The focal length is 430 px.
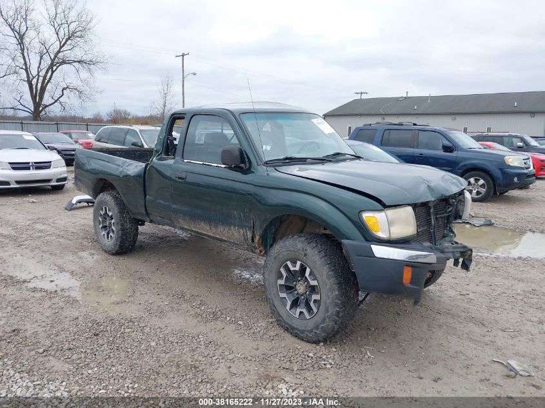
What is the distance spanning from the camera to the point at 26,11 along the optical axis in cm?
3622

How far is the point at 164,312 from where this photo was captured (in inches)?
164

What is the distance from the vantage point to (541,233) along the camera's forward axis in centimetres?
758

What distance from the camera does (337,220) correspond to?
3287 mm

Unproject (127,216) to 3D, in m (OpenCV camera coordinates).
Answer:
(-1.90, 0.17, 5.65)

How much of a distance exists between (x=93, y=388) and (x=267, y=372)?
1208mm

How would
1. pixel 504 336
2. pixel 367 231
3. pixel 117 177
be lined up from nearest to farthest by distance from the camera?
pixel 367 231 < pixel 504 336 < pixel 117 177

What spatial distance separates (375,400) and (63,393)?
2.09 meters

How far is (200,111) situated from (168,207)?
112cm

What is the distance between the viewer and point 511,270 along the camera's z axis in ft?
18.0

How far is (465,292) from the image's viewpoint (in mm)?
4680

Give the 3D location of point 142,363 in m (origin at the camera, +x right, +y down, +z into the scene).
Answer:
(-0.99, 1.21, 3.26)

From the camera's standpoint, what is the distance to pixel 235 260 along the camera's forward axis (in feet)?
19.0

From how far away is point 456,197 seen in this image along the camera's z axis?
12.8 feet

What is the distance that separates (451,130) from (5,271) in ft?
34.5

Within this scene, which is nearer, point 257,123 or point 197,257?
point 257,123

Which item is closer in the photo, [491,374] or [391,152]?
[491,374]

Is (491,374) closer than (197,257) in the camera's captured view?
Yes

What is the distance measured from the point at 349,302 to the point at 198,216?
190 cm

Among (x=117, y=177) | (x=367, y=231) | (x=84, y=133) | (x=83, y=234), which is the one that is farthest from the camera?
(x=84, y=133)

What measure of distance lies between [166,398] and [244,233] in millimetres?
1646

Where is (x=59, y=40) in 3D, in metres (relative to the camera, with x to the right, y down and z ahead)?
(-18.92, -14.56, 38.31)

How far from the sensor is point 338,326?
11.0 ft
